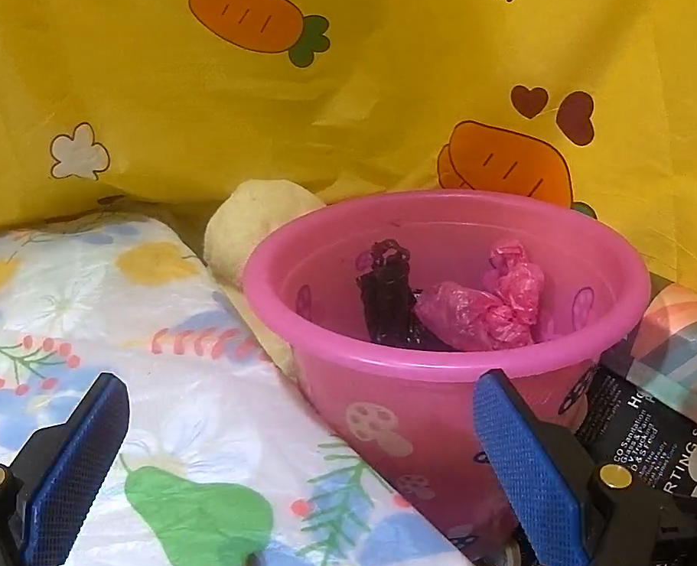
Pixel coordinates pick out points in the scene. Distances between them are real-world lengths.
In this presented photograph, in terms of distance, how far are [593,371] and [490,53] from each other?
1.057ft

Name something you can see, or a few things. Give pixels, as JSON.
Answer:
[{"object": "basin", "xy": [444, 346]}]

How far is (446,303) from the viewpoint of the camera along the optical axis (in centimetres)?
32.9

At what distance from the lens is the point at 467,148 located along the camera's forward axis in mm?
469

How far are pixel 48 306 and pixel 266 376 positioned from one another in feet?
0.688

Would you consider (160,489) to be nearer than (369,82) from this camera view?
Yes

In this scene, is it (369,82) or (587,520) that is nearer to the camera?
(587,520)

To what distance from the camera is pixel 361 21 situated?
51.2 cm

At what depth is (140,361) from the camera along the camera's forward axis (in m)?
0.300

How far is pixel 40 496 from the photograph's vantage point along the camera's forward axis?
6.1 centimetres

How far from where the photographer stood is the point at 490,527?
0.914ft

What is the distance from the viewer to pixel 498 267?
1.231 feet

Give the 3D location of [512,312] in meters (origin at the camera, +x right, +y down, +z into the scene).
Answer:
(0.120, 0.022, 0.332)

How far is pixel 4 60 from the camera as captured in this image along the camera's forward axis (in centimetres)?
30.6

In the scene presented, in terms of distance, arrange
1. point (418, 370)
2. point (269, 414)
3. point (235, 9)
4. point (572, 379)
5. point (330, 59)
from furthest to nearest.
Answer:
point (330, 59)
point (235, 9)
point (269, 414)
point (572, 379)
point (418, 370)

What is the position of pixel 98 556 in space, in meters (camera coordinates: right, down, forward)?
(-0.113, 0.132, 0.173)

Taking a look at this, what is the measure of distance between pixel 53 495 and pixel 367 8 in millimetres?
578

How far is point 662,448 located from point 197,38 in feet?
2.016
